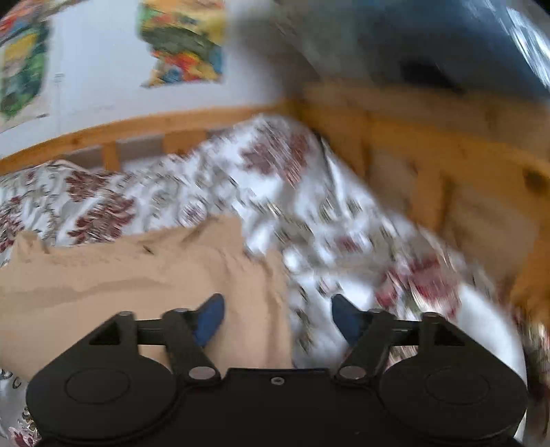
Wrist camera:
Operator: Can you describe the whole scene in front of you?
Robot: My black gripper fingers are at the bottom of the view, facing a piece of furniture with a wooden frame, covered in patterned white fabric. A plain, wrinkled tan item lies on the fabric toward the left. Behind it is a pale wall with colorful pictures hanging on it.
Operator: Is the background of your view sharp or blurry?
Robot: Somewhat blurry
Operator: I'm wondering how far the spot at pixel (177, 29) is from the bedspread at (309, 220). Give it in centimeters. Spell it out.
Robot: Sixty-seven centimetres
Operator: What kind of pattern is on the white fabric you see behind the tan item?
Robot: A dark reddish floral pattern
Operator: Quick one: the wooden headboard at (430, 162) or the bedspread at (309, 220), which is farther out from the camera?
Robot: The bedspread
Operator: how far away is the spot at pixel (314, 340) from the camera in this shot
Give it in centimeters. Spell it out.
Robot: Twenty centimetres
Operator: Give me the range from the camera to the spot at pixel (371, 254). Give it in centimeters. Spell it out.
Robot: Twenty-six centimetres
